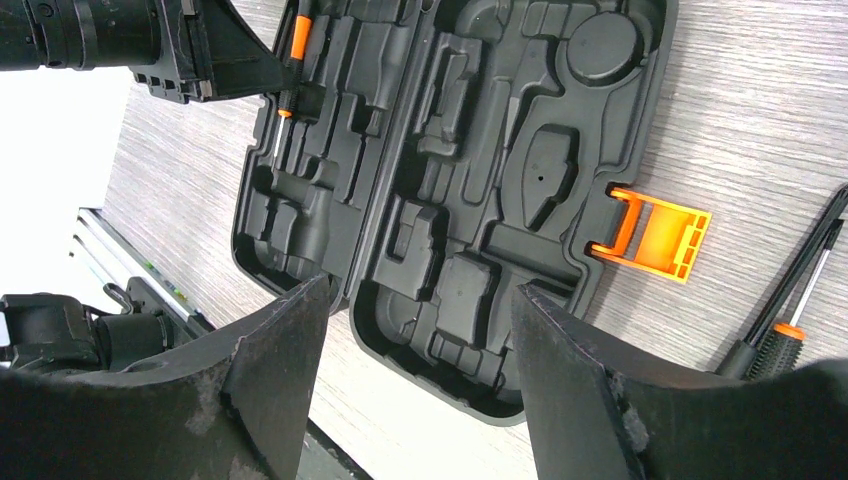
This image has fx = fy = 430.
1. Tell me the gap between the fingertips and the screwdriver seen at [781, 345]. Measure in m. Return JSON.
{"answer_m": 0.167}
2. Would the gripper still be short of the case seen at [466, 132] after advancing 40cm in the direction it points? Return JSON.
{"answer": false}
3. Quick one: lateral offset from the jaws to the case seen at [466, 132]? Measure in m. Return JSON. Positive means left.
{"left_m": -0.028}
